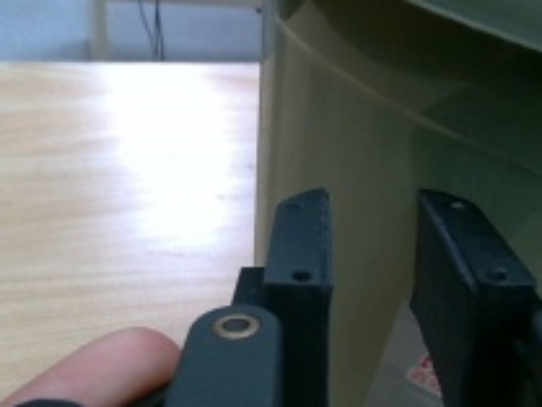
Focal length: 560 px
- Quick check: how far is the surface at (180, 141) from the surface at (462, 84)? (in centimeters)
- 32.2 cm.
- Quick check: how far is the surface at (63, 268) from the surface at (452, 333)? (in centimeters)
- 25.2 cm.
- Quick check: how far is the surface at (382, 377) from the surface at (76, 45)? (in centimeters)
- 214.6 cm.
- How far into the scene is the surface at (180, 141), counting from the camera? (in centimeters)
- 40.9 cm.
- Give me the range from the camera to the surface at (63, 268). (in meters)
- 0.297 m.
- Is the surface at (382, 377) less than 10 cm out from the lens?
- No.
